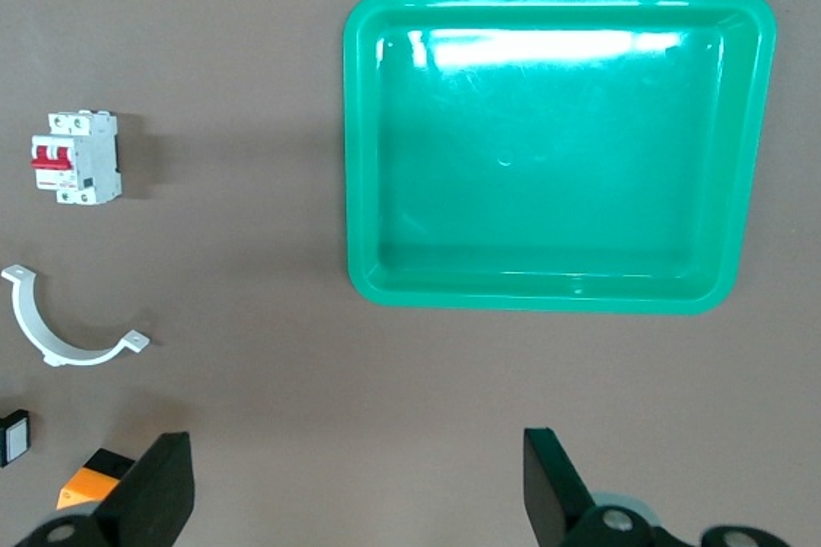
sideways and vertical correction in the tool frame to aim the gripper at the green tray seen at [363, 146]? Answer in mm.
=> 13 mm left; 98 mm up
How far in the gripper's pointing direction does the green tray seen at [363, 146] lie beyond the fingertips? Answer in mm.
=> 325 mm
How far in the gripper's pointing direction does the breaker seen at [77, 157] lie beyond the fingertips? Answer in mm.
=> 312 mm
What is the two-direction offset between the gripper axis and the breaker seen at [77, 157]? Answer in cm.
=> 24.8 cm left; 8.8 cm up
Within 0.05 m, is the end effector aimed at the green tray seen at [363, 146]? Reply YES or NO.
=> NO
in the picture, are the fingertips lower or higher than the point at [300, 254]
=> lower
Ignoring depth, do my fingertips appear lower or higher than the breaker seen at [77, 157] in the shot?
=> lower
